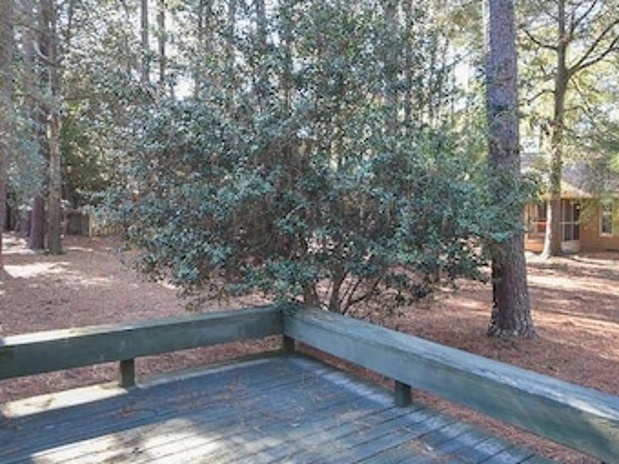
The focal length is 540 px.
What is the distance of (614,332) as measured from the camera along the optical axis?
6.45 meters

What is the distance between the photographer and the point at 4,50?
1025 cm

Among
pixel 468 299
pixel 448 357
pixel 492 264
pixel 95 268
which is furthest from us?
pixel 95 268

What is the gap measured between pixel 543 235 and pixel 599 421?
64.0 feet

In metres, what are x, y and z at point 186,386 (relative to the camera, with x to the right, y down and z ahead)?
(-0.76, 0.99, 3.73)

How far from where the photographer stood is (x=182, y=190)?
15.7 ft

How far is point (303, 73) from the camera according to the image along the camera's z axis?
476 cm

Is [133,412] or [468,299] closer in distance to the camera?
[133,412]

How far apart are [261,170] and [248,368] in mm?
1568

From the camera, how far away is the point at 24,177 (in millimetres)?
10998

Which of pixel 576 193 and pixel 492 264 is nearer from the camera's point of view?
pixel 492 264

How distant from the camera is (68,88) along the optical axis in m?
14.0

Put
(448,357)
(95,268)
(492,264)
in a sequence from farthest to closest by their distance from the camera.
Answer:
1. (95,268)
2. (492,264)
3. (448,357)

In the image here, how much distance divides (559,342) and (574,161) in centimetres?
843

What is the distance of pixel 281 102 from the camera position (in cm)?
476

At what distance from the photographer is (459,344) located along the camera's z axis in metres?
5.82

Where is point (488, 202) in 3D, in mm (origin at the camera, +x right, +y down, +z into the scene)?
(1714, -278, 4926)

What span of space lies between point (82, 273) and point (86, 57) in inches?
205

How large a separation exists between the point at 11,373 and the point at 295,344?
2087 millimetres

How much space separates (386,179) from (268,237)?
1130mm

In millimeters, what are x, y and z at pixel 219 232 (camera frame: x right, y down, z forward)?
(-728, -12, 4792)

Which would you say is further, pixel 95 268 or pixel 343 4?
pixel 95 268

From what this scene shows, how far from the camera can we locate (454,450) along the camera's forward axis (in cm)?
269
